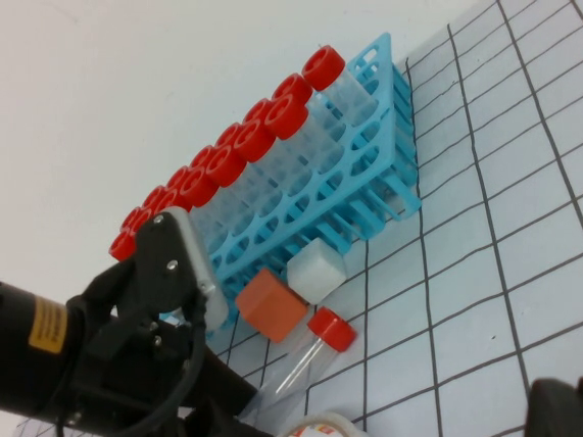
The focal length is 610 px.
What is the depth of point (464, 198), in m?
0.407
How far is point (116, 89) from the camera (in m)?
0.665
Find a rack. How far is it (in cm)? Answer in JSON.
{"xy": [357, 173], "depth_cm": 43.8}
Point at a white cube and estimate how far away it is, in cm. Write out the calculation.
Location: (316, 275)
Opposite edges: (294, 290), (337, 253)
Span in pixels = √((337 − 294)² + (290 − 253)²) = 57 px
Actual span ≈ 4.3 cm
Distance from the camera = focal length × actual span / span in pixels = 610 × 4.3 / 57 = 46.0 cm
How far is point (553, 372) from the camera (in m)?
0.287
